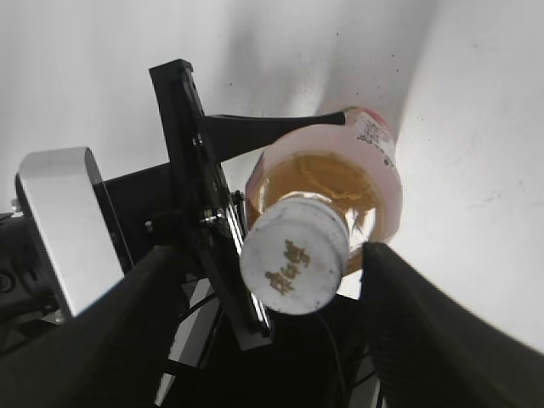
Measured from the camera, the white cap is 105 mm away.
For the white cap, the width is 26 mm.
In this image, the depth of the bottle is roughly 135 mm.
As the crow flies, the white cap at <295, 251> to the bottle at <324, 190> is 36 mm.
